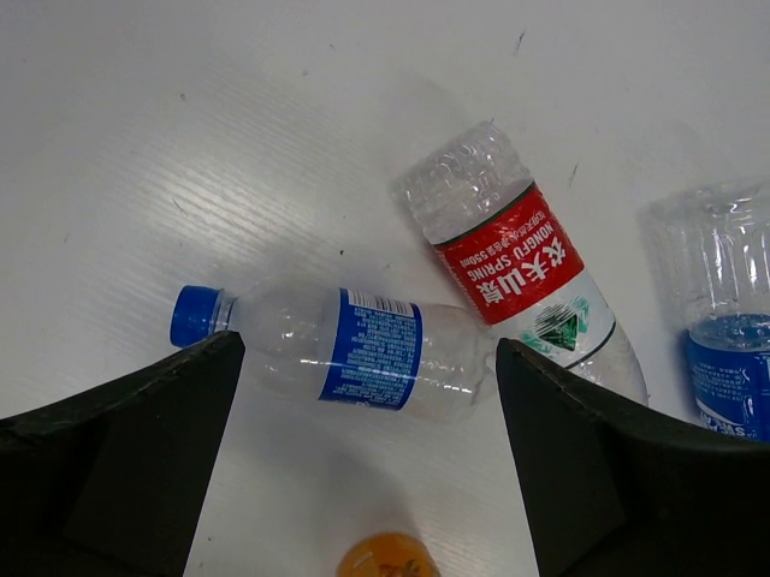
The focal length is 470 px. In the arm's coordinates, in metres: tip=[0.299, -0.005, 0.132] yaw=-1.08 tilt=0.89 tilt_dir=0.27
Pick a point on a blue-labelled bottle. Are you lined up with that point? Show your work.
Blue-labelled bottle: pixel (325, 343)
Where the gripper would land, going straight down: (334, 327)
Gap right in the picture ≈ -0.004 m
Gap up in the picture ≈ -0.007 m
Picture right, in the arm's axes = (cos(yaw), sin(yaw)) = (cos(-1.08), sin(-1.08)) = (0.471, -0.882)
Picture up, in the arm's axes = (-sin(yaw), cos(yaw)) = (0.882, 0.471)
Move = gap right × picture right + gap up × picture up = -0.004 × (0.471, -0.882) + (-0.007) × (0.882, 0.471) = (-0.008, 0.000) m
Target = tip + move = (0.299, -0.005) + (-0.008, 0.000) = (0.291, -0.005) m
Length of the move = √((-0.008)² + 0.000²) = 0.008 m
Lined up (within 0.02 m)? 0.008 < 0.02, so yes
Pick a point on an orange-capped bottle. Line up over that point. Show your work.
Orange-capped bottle: pixel (389, 553)
Where the gripper would land, going straight down: (334, 327)
Gap right in the picture ≈ 0.038 m
Gap up in the picture ≈ -0.132 m
Picture right, in the arm's axes = (cos(yaw), sin(yaw)) = (cos(-1.08), sin(-1.08)) = (0.471, -0.882)
Picture up, in the arm's axes = (-sin(yaw), cos(yaw)) = (0.882, 0.471)
Move = gap right × picture right + gap up × picture up = 0.038 × (0.471, -0.882) + (-0.132) × (0.882, 0.471) = (-0.099, -0.096) m
Target = tip + move = (0.299, -0.005) + (-0.099, -0.096) = (0.200, -0.101) m
Length of the move = √((-0.099)² + (-0.096)²) = 0.138 m
Lined up before moving (within 0.02 m)? 0.138 ≥ 0.02, so no
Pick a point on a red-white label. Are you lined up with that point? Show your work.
Red-white label: pixel (509, 263)
Where the gripper would land, going straight down: (334, 327)
Gap right in the picture ≈ 0.083 m
Gap up in the picture ≈ 0.030 m
Picture right, in the arm's axes = (cos(yaw), sin(yaw)) = (cos(-1.08), sin(-1.08)) = (0.471, -0.882)
Picture up, in the arm's axes = (-sin(yaw), cos(yaw)) = (0.882, 0.471)
Move = gap right × picture right + gap up × picture up = 0.083 × (0.471, -0.882) + 0.030 × (0.882, 0.471) = (0.066, -0.059) m
Target = tip + move = (0.299, -0.005) + (0.066, -0.059) = (0.365, -0.064) m
Length of the move = √(0.066² + (-0.059)²) = 0.089 m
Lined up (within 0.02 m)? 0.089 ≥ 0.02, so no
